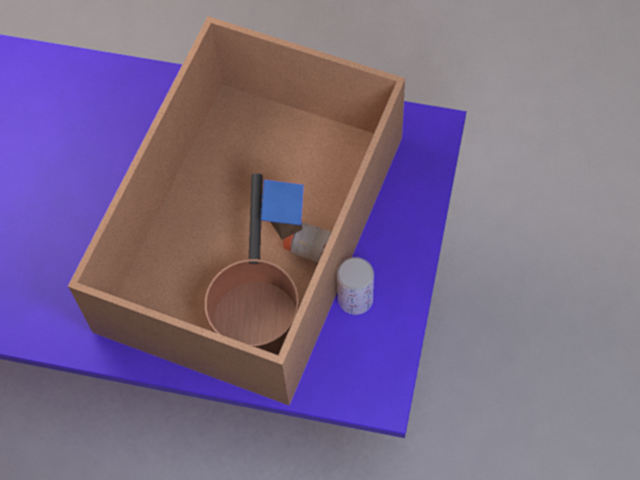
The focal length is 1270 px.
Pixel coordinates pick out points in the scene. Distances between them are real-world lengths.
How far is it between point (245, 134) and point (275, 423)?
754 mm

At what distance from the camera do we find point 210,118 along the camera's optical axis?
2.573m

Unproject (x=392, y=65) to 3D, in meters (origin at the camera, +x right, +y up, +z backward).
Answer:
(0.192, 0.463, -3.364)

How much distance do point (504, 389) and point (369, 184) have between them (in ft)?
2.747

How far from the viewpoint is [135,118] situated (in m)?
2.582

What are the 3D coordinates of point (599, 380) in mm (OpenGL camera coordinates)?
(655, -329, -2971)

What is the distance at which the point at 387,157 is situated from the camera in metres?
2.449

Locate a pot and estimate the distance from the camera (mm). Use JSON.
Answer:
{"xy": [253, 292], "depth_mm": 2400}

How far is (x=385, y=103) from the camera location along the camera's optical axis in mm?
2427

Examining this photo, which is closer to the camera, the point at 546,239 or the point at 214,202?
the point at 214,202

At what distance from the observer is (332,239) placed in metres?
2.207

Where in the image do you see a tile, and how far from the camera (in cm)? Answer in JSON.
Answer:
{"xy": [282, 202], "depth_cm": 233.7}

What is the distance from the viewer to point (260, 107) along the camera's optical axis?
2.580 m

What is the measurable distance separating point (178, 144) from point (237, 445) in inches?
32.00

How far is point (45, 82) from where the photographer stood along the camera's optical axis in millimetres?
2626

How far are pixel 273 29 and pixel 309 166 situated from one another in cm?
100.6

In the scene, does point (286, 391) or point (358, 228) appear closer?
point (286, 391)

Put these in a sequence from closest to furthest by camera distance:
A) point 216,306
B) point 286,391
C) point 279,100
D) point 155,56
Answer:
point 286,391
point 216,306
point 279,100
point 155,56

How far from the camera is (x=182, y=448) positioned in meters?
2.931
